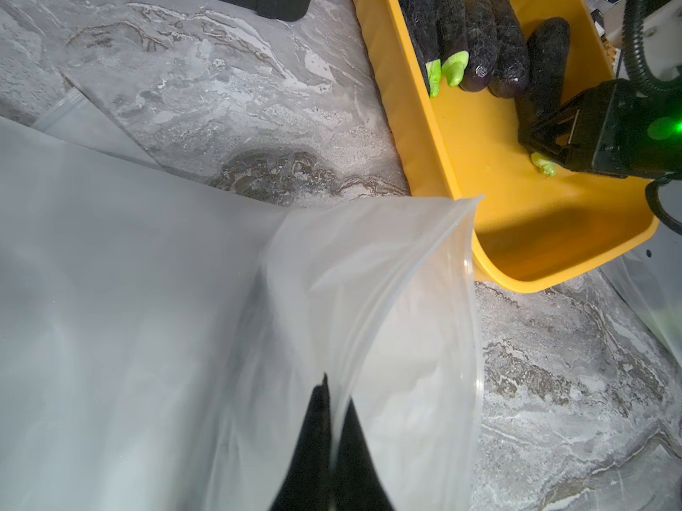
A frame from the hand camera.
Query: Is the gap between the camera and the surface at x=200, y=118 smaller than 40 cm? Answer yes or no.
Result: yes
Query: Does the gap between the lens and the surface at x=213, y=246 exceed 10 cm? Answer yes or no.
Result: yes
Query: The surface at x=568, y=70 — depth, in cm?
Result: 31.1 cm
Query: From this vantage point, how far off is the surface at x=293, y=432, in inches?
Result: 7.2 in
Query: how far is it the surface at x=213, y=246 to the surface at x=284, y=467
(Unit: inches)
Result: 5.7 in
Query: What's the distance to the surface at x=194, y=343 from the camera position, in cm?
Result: 19.3 cm
